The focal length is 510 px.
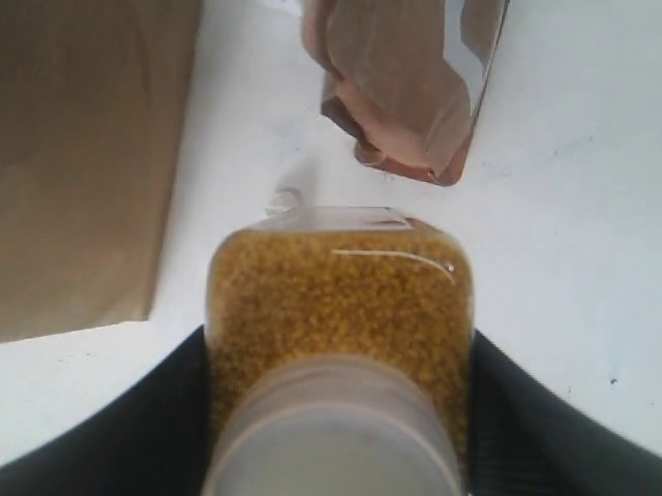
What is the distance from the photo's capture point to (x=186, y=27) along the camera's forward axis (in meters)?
0.32

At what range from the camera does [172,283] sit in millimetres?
318

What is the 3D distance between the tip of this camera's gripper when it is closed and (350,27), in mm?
88

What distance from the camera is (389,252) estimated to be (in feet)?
0.31

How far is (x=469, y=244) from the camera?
11.50 inches

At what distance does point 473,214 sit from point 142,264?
0.20 meters

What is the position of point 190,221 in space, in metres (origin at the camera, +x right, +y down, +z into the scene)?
(-0.087, -0.002, 0.318)

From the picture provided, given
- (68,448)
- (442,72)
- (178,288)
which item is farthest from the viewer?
(178,288)

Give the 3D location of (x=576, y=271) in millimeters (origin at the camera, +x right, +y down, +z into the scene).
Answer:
(136, 25, 282)

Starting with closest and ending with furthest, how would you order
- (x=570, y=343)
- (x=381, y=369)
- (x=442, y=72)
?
(x=381, y=369), (x=442, y=72), (x=570, y=343)

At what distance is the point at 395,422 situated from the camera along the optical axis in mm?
77

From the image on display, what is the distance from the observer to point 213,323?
0.10 meters

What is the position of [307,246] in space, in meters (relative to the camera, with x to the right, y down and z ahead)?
(-0.004, 0.004, 0.096)

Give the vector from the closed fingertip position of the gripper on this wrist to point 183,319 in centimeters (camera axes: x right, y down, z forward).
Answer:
(-9.2, 2.7, 19.6)

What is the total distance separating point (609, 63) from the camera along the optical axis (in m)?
0.29

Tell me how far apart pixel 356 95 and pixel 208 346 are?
0.09 meters

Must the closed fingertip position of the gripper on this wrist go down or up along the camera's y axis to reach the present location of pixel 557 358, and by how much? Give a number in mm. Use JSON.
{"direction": "down", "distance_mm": 41}

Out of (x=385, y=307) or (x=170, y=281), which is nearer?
(x=385, y=307)

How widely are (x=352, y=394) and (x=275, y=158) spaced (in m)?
0.24

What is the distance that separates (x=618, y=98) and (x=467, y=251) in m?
0.12

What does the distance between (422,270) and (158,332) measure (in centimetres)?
26.2

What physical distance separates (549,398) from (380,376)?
1.08 inches

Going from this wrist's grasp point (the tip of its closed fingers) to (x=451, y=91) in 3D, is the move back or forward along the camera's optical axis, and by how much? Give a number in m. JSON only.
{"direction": "forward", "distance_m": 0.081}

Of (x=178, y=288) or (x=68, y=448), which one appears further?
(x=178, y=288)

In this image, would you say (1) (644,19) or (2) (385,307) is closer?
(2) (385,307)

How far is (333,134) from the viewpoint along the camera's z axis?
0.31 meters

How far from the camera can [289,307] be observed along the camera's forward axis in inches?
3.73
